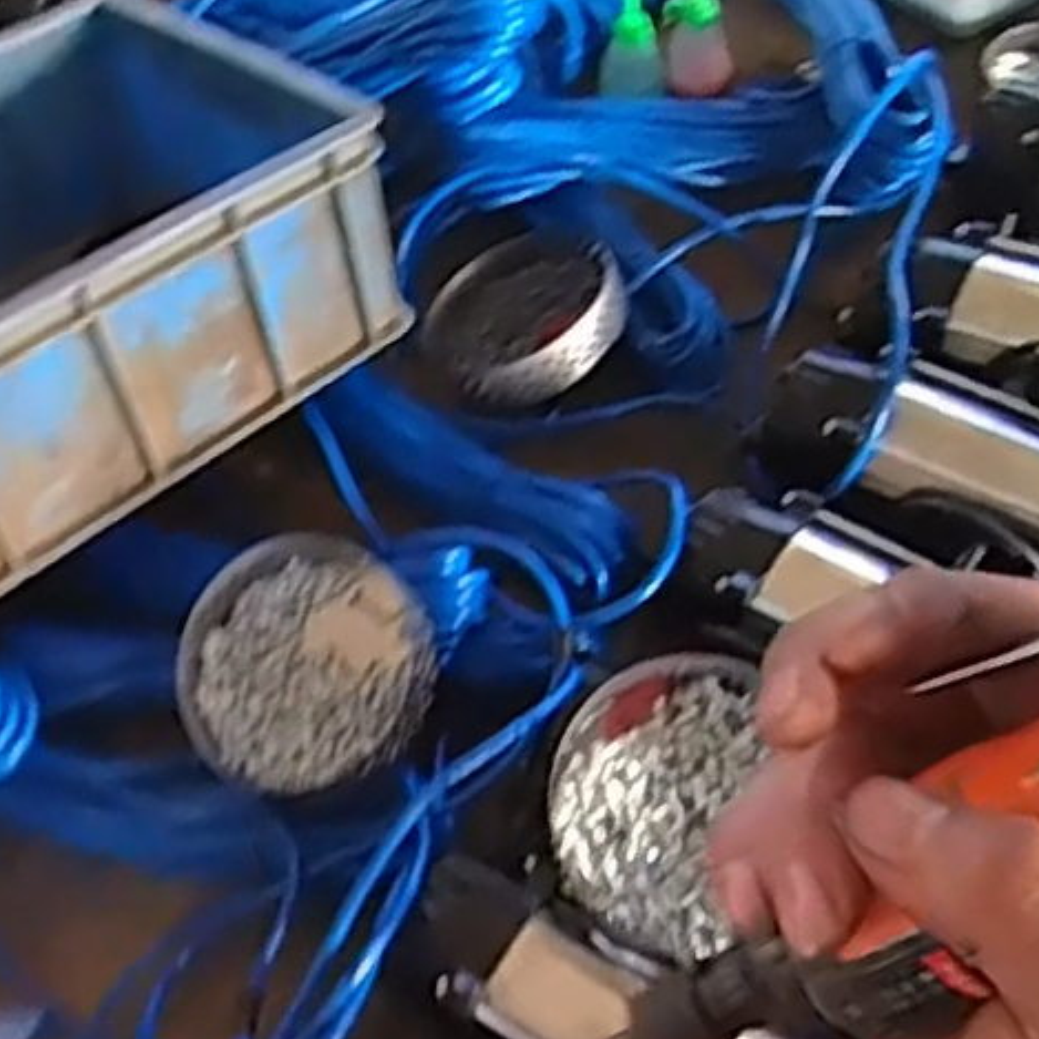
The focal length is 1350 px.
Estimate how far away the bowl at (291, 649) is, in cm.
73.4
